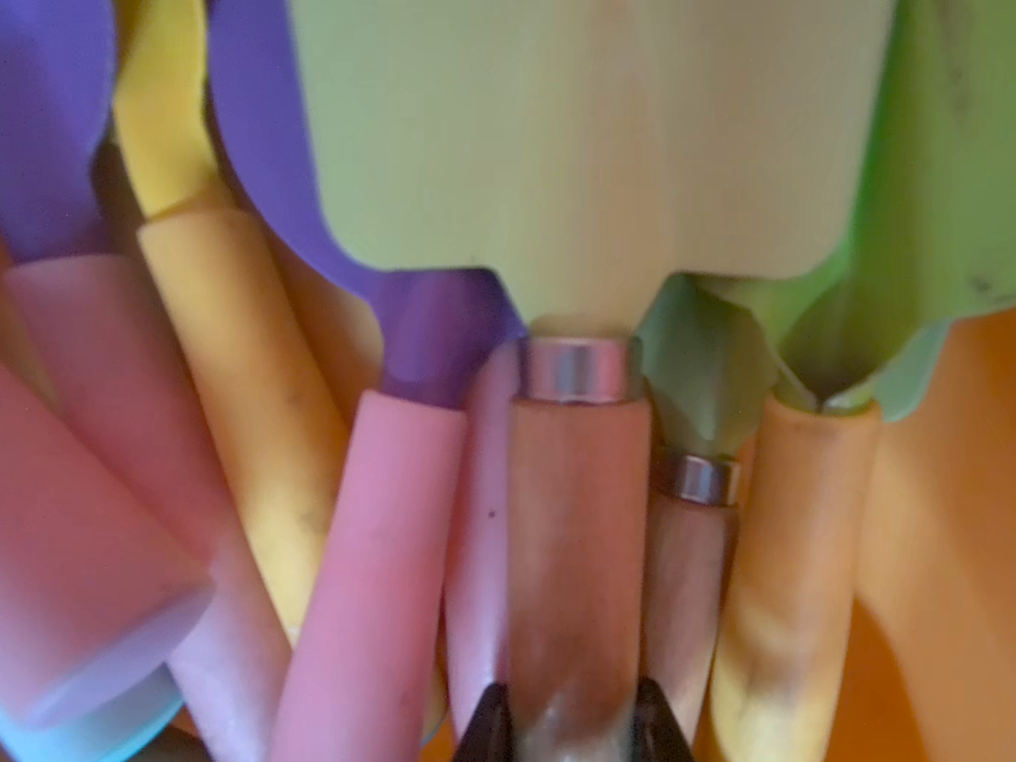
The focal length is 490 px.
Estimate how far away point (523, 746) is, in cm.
7.6
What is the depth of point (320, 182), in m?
0.069
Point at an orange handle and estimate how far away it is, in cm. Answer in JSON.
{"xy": [580, 636], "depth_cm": 7.2}
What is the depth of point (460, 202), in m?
0.068
